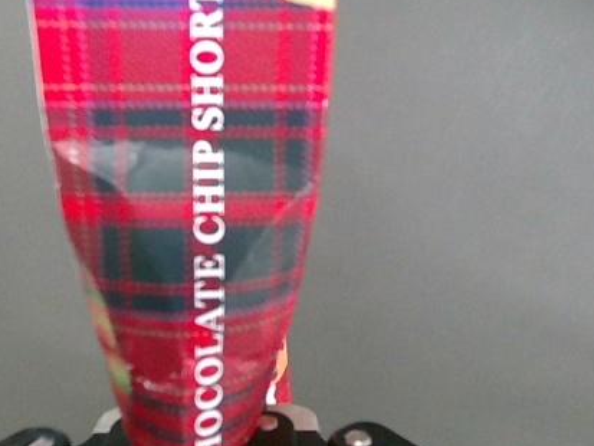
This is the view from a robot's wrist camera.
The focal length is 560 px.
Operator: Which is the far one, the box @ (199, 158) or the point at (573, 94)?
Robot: point at (573, 94)
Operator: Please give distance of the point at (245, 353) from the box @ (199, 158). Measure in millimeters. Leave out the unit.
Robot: 29
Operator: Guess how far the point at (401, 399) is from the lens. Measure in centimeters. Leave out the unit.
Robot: 50.1
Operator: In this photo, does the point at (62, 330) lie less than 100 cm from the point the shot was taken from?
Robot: yes
